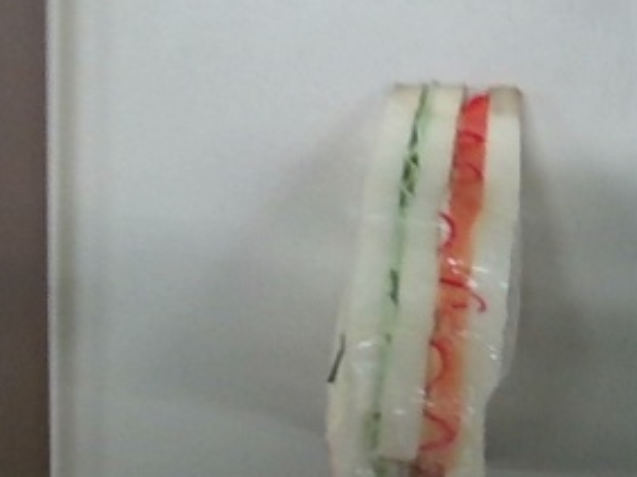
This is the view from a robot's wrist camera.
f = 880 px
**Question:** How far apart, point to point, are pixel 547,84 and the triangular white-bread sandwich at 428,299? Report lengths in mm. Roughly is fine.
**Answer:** Approximately 101 mm.

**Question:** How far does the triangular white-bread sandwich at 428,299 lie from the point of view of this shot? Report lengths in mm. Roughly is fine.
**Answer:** Approximately 261 mm.

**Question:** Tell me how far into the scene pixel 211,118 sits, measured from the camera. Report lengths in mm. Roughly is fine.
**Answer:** Approximately 336 mm.

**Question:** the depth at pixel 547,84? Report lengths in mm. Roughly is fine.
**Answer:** Approximately 310 mm.

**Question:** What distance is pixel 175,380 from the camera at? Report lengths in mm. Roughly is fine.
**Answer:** Approximately 369 mm.

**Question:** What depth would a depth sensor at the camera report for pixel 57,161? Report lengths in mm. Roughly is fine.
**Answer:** Approximately 342 mm.

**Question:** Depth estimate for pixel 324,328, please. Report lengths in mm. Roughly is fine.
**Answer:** Approximately 350 mm.

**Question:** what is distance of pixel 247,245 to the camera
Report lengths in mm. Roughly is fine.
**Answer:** Approximately 347 mm.

